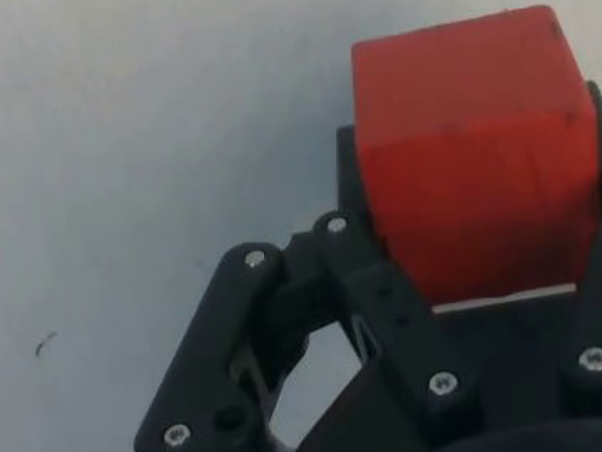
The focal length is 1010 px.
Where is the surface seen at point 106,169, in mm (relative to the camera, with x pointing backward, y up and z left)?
(-373, 20, 70)

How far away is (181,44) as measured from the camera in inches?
13.65

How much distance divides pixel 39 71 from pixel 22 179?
4.4 cm

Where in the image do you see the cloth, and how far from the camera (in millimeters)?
(66, 126), 364 millimeters

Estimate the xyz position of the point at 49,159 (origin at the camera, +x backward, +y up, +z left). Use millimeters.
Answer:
(-371, 23, 89)

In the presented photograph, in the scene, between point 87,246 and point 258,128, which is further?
point 87,246

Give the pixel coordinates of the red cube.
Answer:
(477, 143)

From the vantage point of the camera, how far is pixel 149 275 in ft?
1.306

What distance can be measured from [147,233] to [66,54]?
0.241ft

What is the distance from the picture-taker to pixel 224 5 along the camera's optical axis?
1.112 ft

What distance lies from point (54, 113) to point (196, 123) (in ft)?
0.159

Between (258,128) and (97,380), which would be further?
(97,380)

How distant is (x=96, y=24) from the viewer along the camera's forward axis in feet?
1.127

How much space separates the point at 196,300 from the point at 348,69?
0.376 ft

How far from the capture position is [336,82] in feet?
1.155

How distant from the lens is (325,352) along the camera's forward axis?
416 mm

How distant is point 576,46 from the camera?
0.344m

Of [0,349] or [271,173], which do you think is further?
[0,349]

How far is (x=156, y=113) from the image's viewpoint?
36.0 cm
